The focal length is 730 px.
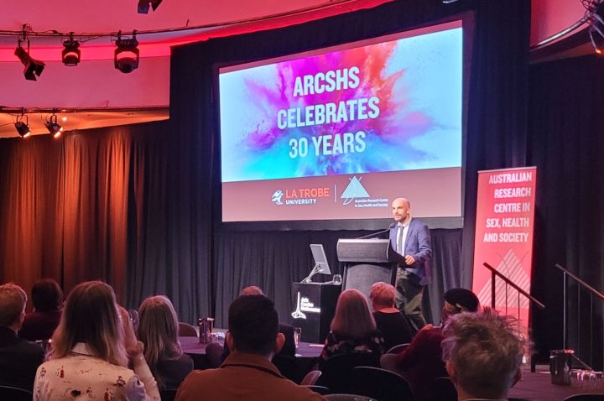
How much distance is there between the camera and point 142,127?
36.1 feet

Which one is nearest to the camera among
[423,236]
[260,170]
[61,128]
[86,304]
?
[86,304]

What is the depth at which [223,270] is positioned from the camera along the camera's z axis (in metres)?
9.83

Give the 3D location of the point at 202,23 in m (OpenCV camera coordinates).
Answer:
(-1.29, -2.30, 9.52)

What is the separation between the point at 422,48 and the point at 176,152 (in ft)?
14.0

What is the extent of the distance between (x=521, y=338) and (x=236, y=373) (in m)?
0.78

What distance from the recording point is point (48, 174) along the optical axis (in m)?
12.1

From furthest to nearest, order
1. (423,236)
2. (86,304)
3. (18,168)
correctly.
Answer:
(18,168), (423,236), (86,304)

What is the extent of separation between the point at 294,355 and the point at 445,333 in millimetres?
2448

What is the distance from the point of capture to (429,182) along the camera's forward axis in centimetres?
725

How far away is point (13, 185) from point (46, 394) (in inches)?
426

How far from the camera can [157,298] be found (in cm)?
352

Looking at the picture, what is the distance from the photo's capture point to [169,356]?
334 centimetres

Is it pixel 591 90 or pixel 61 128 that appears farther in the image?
pixel 61 128

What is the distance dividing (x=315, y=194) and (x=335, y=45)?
168 cm

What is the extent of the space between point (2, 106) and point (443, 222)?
6.78 m

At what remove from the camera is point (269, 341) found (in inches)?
81.4

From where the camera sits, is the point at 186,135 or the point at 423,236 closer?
the point at 423,236

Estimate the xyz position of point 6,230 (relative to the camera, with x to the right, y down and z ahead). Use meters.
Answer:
(-5.04, 0.51, 12.46)

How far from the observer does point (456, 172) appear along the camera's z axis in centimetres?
704

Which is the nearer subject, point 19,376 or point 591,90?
point 19,376

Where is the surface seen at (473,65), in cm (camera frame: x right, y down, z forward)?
(165, -130, 704)

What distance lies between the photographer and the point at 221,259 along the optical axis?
9812mm
